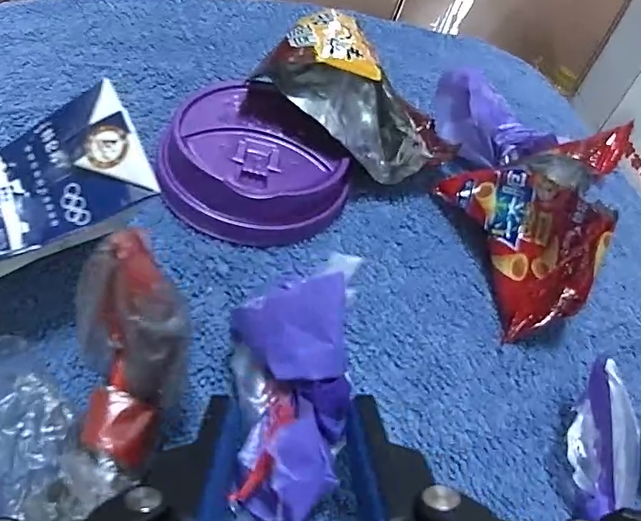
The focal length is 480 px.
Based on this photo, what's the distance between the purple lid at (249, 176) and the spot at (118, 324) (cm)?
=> 8.0 centimeters
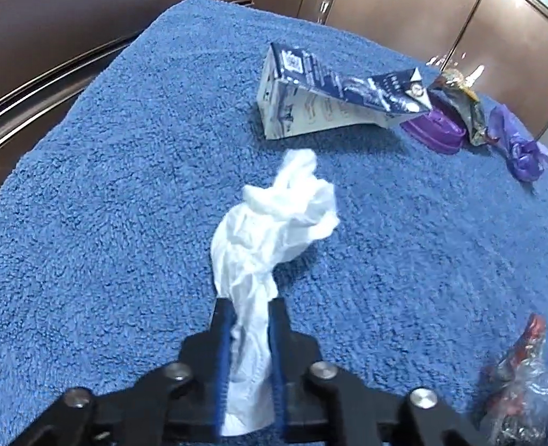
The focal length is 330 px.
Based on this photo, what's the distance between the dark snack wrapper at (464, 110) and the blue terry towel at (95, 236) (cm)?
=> 32.2 centimeters
